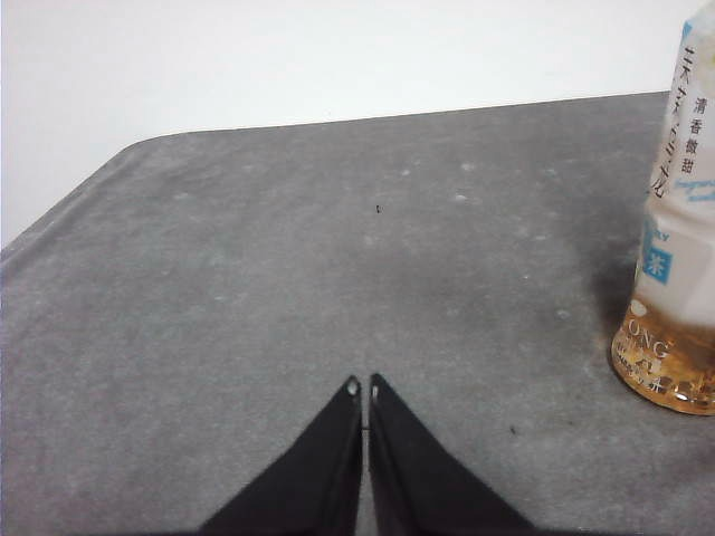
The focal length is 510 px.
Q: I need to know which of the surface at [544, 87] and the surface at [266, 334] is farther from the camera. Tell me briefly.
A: Probably the surface at [544, 87].
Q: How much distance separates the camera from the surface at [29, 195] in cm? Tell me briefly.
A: Approximately 74.7 centimeters.
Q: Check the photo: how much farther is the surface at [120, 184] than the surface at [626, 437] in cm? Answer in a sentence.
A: The surface at [120, 184] sits 34.3 centimeters further back.
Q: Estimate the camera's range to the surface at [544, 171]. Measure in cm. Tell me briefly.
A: Close to 49.1 centimeters.
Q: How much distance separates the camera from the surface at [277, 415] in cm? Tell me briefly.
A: Around 27.1 centimeters.
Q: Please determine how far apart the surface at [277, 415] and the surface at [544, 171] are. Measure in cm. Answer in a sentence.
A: That's roughly 35.6 centimeters.
